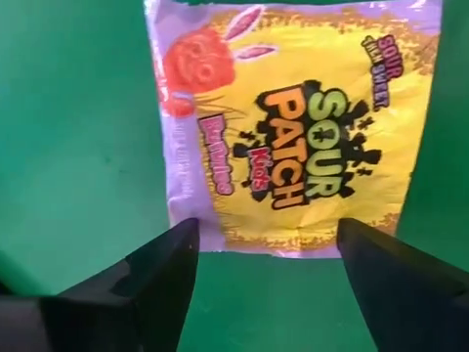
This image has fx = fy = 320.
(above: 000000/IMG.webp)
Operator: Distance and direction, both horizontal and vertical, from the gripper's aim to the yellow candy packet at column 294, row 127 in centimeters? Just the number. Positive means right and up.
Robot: [+0.3, +3.9]
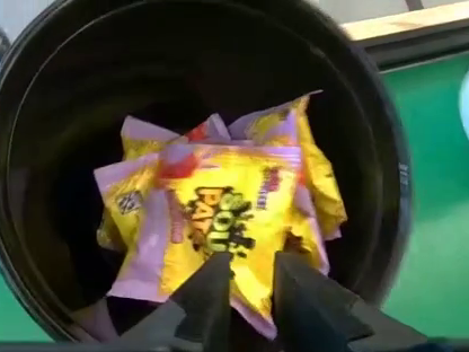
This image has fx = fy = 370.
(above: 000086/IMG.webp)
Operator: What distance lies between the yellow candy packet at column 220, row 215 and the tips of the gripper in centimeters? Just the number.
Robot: 3.8
